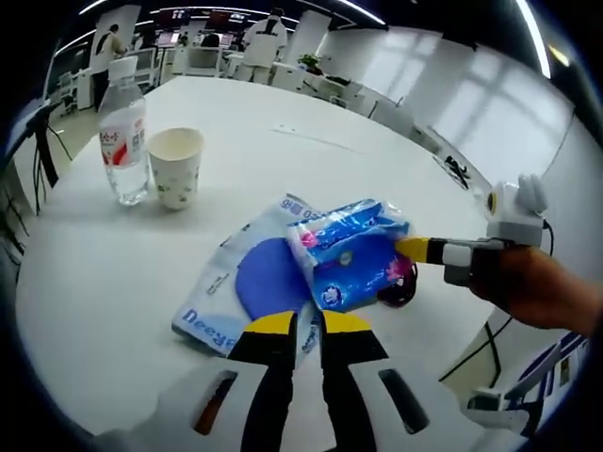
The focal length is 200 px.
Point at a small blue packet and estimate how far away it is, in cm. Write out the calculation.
Location: (349, 259)
Edge pixels: (339, 208), (373, 296)
Apparent span = sqrt((373 - 339)^2 + (296 - 208)^2) = 94 px
Actual span: about 10.7 cm
Depth = focal length * actual span / apparent span = 200 * 10.7 / 94 = 22.8 cm
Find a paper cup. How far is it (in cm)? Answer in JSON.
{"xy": [174, 150], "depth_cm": 18.6}
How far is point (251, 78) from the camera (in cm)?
207.0
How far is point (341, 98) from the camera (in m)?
2.777
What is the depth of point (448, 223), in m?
0.510
